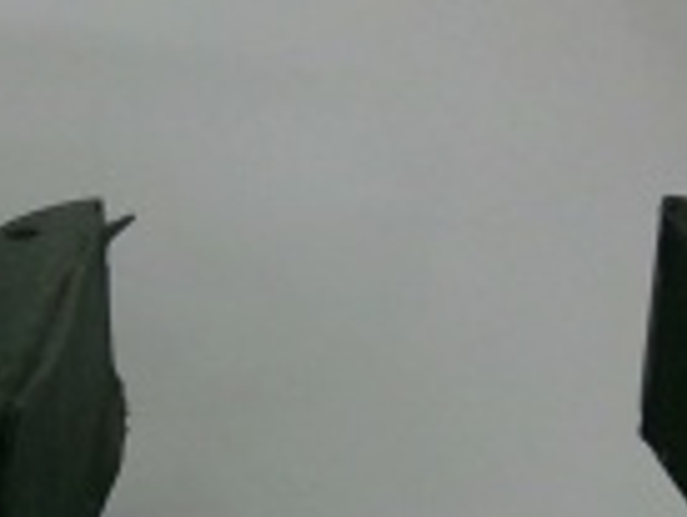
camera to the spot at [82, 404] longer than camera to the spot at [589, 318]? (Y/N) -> N.
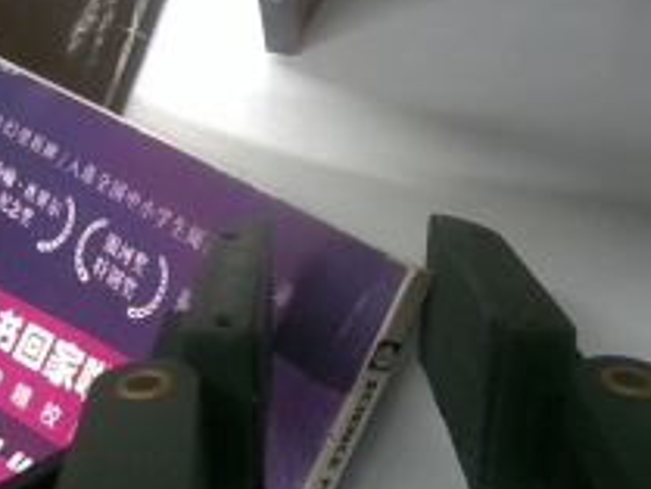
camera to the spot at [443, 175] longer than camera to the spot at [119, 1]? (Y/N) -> N.
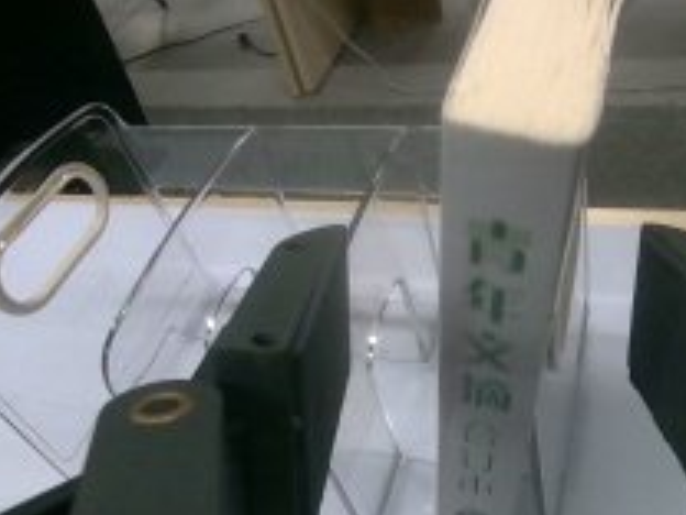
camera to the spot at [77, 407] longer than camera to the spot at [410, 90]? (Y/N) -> N.
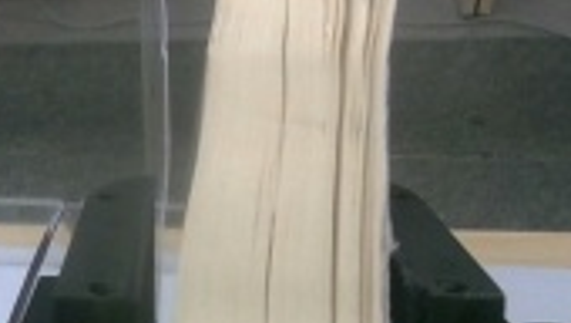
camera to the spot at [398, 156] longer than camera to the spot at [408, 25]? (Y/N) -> N.
